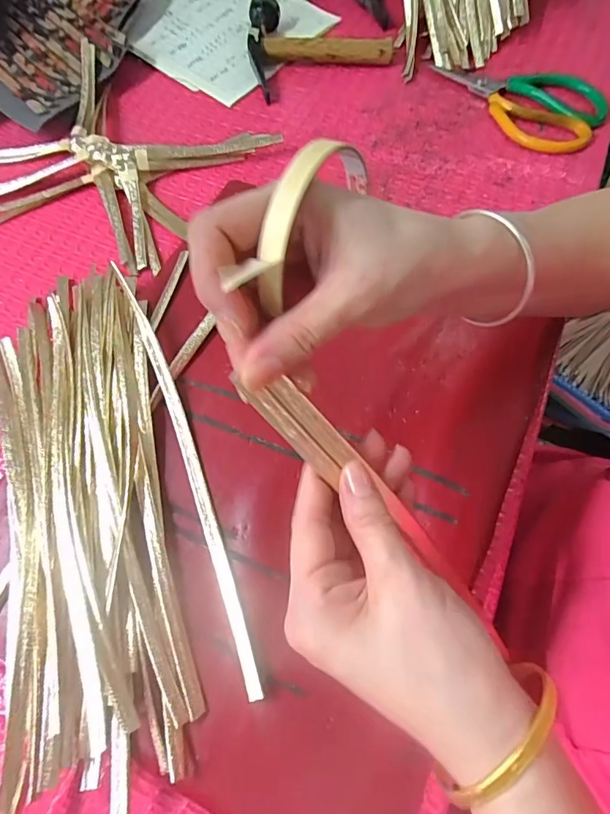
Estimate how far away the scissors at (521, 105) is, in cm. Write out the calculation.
Edges: (433, 68), (608, 114)
Real size across the line of sight ≈ 17.9 cm
Size in the image = √((608 - 433)² + (114 - 68)²) = 181 px
Focal length ≈ 470 px
Distance = focal length × real size / size in the image = 470 × 17.9 / 181 = 46.5 cm
